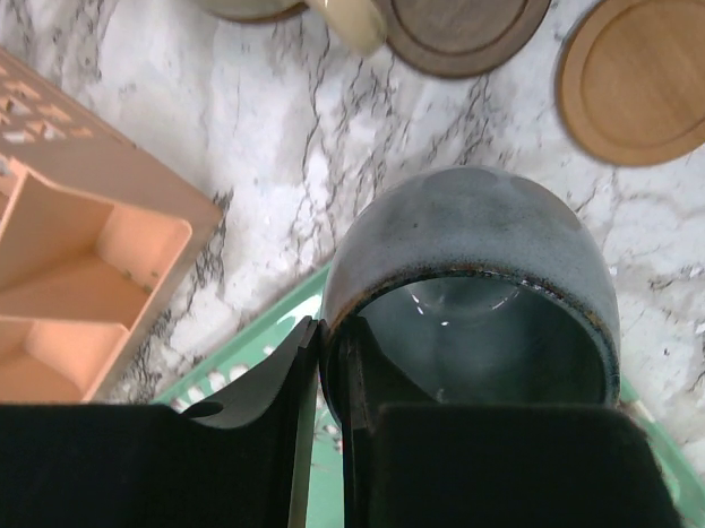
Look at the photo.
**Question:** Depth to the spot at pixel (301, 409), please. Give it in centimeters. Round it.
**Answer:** 10cm

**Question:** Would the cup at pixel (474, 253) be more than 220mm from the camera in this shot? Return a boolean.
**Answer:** false

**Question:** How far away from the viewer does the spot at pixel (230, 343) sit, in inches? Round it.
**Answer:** 11in

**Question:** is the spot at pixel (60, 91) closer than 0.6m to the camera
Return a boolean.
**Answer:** true

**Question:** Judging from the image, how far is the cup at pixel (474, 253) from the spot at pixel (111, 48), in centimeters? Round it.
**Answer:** 25cm

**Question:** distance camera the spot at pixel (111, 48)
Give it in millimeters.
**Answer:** 254mm

